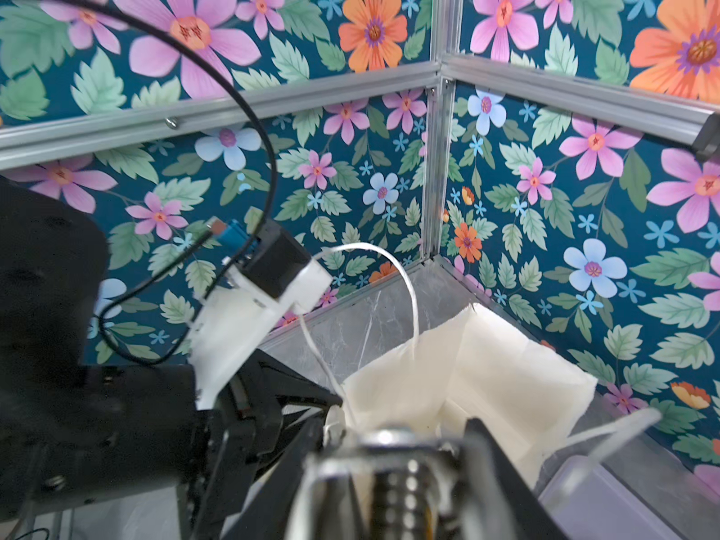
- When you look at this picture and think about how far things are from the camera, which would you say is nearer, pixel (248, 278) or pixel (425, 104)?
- Pixel (248, 278).
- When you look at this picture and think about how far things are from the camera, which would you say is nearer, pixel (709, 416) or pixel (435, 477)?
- Pixel (435, 477).
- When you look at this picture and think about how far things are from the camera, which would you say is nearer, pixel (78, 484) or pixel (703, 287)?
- Pixel (78, 484).
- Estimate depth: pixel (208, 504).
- Approx. 14.8 cm.
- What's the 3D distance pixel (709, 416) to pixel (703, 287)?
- Approx. 17.3 cm.
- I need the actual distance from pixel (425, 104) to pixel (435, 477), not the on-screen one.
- Approx. 61.5 cm.
